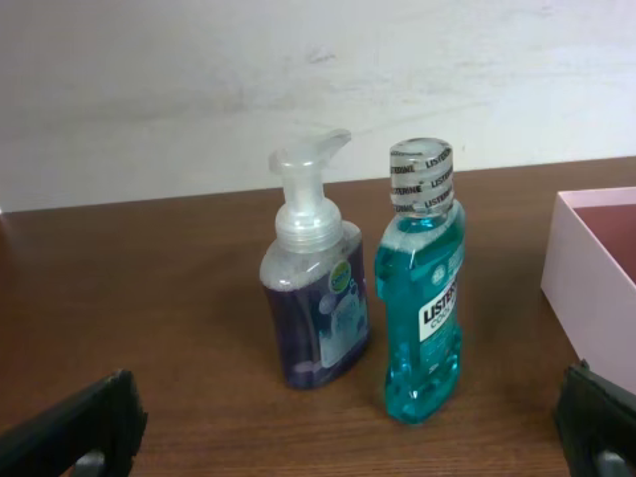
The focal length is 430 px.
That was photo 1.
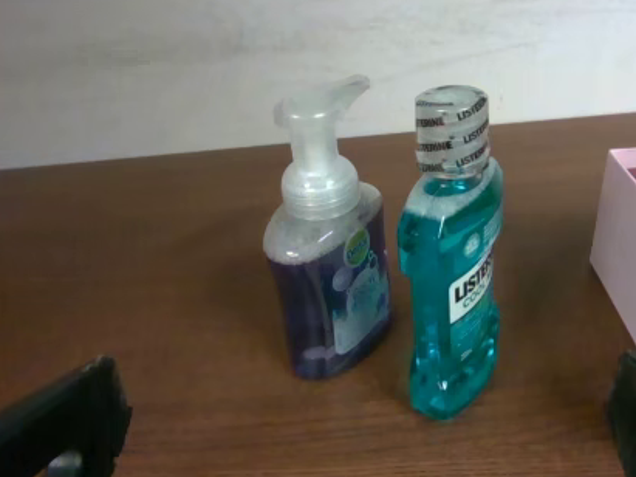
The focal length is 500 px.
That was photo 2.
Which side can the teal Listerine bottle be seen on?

right

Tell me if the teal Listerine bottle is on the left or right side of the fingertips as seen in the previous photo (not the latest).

right

